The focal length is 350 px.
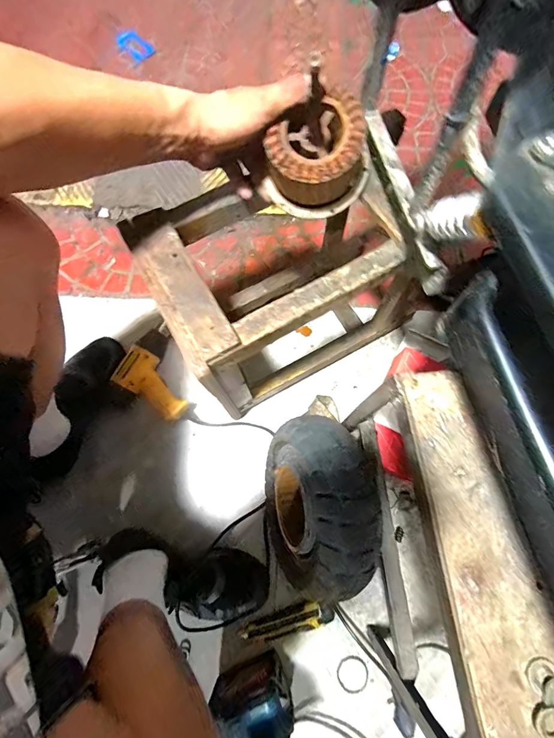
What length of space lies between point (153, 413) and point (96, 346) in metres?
0.179

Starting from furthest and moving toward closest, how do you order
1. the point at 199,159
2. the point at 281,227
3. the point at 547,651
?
1. the point at 281,227
2. the point at 199,159
3. the point at 547,651

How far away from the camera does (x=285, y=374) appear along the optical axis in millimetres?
652

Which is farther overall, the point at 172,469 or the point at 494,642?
the point at 172,469

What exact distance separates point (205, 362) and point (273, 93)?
0.274 meters

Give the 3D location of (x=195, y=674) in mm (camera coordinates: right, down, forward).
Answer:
(-131, 493, 565)

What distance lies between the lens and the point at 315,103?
1.029ft

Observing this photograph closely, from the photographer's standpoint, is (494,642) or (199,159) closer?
(494,642)

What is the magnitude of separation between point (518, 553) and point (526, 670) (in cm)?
8.1

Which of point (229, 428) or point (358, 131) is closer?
point (358, 131)

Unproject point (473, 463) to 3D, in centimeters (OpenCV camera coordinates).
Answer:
(17.4, 8.4, 31.1)

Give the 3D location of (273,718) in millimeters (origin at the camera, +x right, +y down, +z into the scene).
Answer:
(-5, 468, 469)

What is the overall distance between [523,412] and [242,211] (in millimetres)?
404

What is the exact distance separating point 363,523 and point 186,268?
360 mm

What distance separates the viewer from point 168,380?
2.329ft

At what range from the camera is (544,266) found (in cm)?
20.0

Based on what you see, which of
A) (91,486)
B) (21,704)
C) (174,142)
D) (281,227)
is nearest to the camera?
(21,704)

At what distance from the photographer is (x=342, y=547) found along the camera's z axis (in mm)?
404

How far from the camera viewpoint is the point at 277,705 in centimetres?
47.9

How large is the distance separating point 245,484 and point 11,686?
0.506m

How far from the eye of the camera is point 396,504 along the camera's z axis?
648 millimetres

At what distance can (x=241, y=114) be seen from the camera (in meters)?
0.352

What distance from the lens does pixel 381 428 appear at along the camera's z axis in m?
0.613
